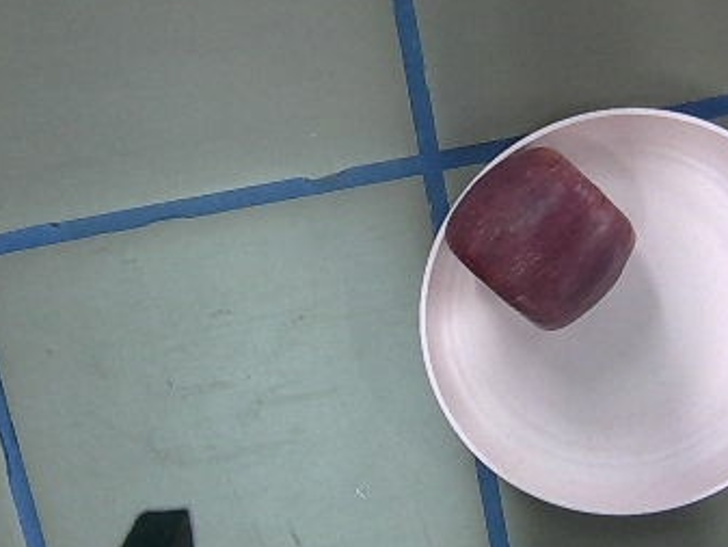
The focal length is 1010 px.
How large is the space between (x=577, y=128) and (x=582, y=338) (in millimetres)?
106

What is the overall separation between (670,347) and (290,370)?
7.56 inches

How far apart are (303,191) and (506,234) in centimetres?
12.0

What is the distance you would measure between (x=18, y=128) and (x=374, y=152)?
17.3cm

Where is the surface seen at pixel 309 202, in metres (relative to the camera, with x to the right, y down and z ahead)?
(-0.026, -0.035, 0.501)

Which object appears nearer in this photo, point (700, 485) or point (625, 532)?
point (700, 485)

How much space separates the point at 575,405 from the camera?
0.51 m

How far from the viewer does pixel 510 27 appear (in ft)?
1.58

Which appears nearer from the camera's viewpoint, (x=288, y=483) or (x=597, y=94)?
(x=597, y=94)

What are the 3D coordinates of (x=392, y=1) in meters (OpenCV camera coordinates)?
(0.014, -0.129, 0.483)

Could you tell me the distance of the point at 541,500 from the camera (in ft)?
1.71

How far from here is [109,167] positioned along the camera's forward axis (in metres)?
0.50

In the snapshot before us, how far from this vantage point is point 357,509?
0.53 m

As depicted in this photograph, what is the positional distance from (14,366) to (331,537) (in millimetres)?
184

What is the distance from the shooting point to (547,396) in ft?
1.66

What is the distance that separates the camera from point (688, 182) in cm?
48.2

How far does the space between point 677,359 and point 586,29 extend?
6.67 inches

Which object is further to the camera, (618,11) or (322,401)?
(322,401)

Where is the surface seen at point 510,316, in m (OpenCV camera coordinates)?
(0.073, 0.021, 0.498)

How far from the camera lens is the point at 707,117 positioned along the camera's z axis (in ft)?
1.58

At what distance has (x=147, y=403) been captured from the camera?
0.52 m
